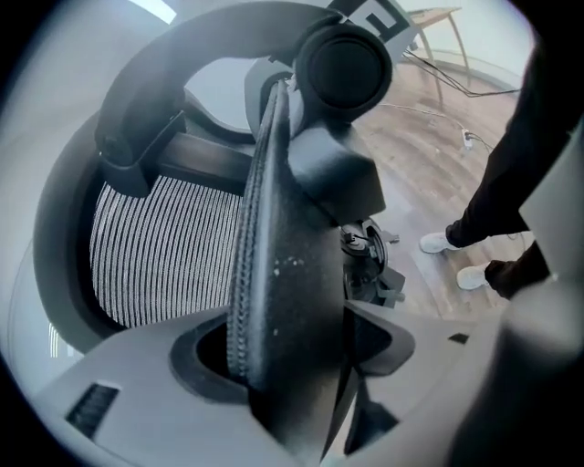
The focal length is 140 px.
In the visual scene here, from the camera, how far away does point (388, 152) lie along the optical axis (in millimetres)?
910

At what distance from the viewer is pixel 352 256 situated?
40.4 cm

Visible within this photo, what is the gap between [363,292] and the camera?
14.28 inches

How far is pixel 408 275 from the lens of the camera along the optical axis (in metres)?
0.690

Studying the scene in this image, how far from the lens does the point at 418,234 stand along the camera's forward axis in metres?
0.695

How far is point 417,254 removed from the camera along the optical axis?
26.68 inches

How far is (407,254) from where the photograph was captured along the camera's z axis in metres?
0.723

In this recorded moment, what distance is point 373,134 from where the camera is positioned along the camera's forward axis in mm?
1017

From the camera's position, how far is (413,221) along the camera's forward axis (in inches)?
28.68
